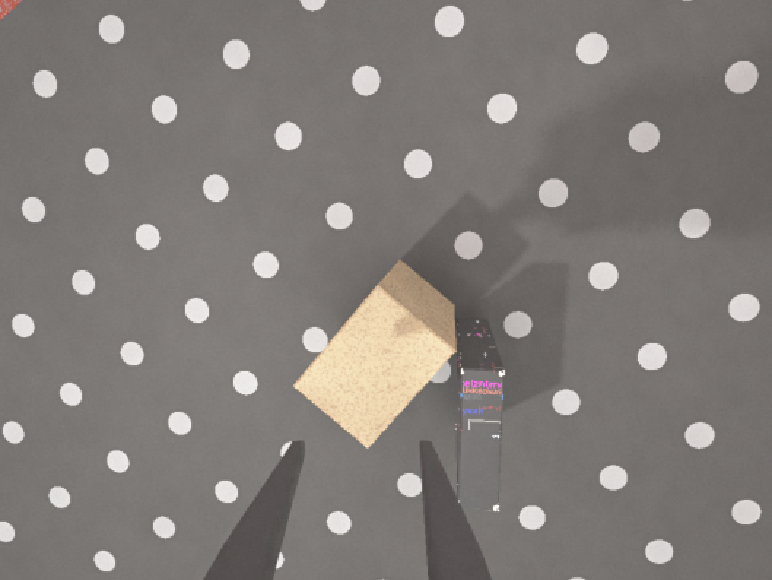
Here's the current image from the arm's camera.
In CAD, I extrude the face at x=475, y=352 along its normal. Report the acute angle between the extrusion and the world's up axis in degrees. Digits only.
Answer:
90
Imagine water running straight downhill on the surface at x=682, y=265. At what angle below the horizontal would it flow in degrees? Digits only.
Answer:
0
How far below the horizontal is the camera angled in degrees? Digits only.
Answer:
78
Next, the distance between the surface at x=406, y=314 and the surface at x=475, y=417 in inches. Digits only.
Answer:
2.0
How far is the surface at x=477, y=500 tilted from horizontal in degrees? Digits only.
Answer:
1
